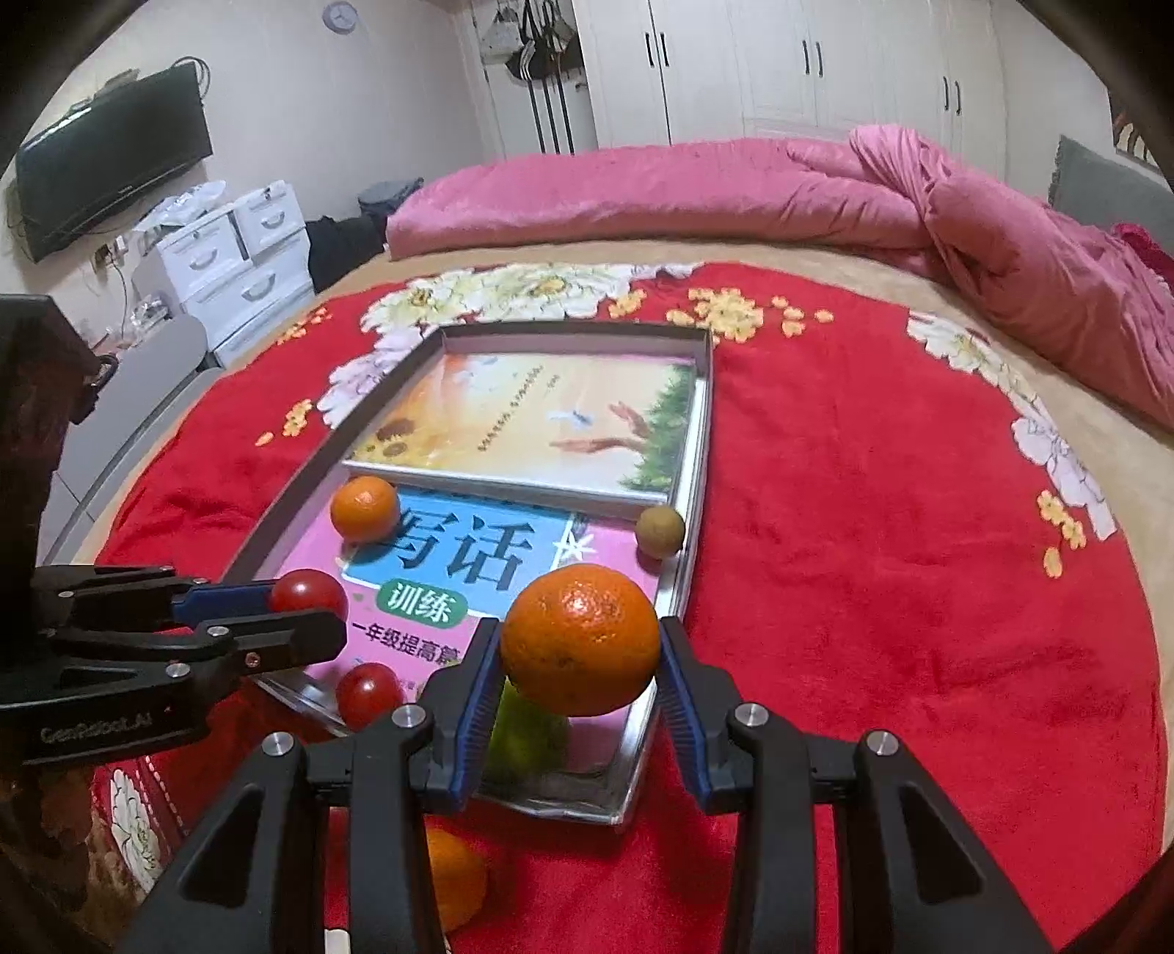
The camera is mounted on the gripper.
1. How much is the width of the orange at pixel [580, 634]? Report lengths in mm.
Approximately 38 mm.
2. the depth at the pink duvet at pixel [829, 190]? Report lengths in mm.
Approximately 453 mm.
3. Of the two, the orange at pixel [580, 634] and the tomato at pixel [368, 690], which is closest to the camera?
The orange.
